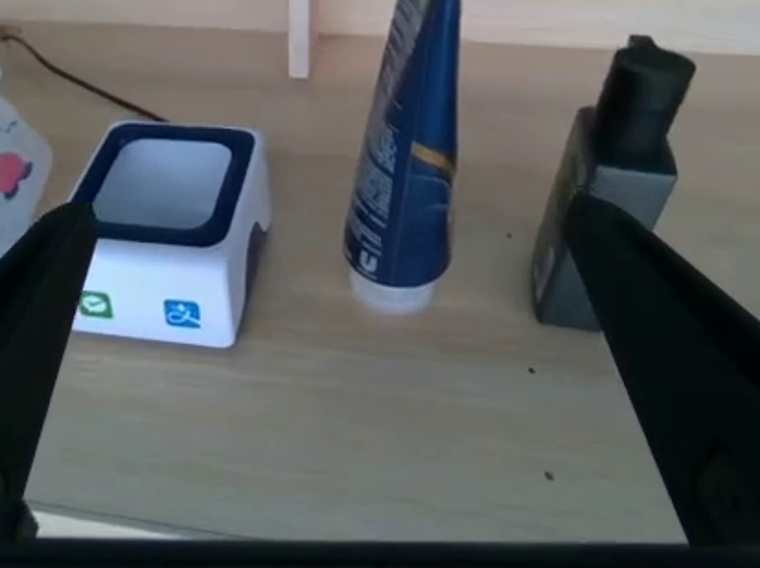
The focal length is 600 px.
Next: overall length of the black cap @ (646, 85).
I make the black cap @ (646, 85) about 5 centimetres.

